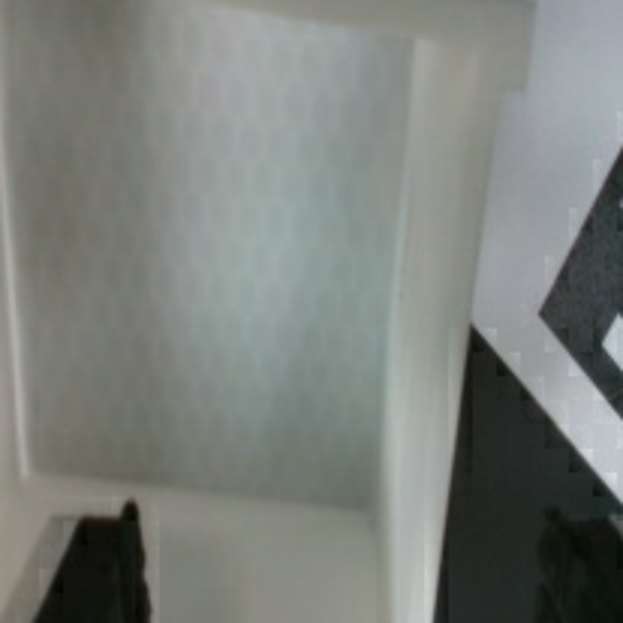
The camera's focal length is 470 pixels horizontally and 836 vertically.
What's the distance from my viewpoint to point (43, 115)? about 11 centimetres
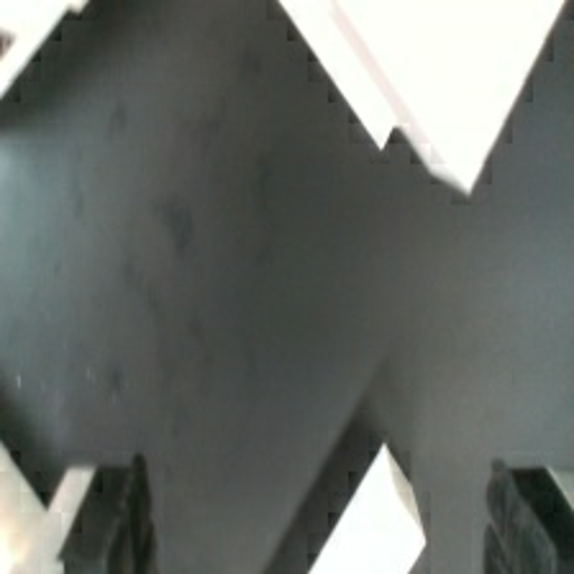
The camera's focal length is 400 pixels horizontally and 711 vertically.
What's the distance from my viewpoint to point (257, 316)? about 22 centimetres
